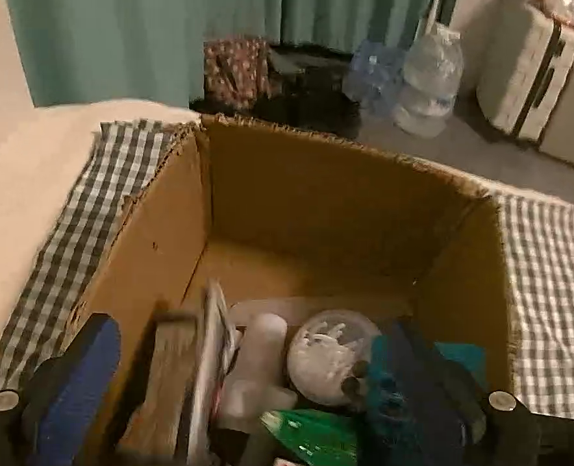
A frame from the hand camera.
What's farther from the viewpoint: the green packet at (320, 438) or the open cardboard box at (307, 185)?
Answer:
The open cardboard box.
Between the suitcase at (528, 74) and the white round tub at (326, 354), which is at greater depth?
Answer:
The suitcase.
What's the as-the-crow-flies distance from the green packet at (320, 438) to the open cardboard box at (307, 185)? (Unit: cm)
Answer:
17.2 cm.
How far would I have to move to get from point (352, 389) to point (101, 445) in a straight line? (Unit: cm)
Answer:
15.7 cm.
Of point (389, 95) and point (303, 460), which is a longer way from the camera?
Answer:
Point (389, 95).
camera to point (345, 211) distance pls
(Unit: cm)
Answer:
30.2 cm.
Looking at this photo, would you say point (273, 63) is nearer to the camera than point (101, 445)? (Y/N)
Answer:
N.
Can you estimate how far the white round tub at (326, 354) is from the suitcase at (528, 74)? (Unit: cm)
Answer:
161.7 cm.
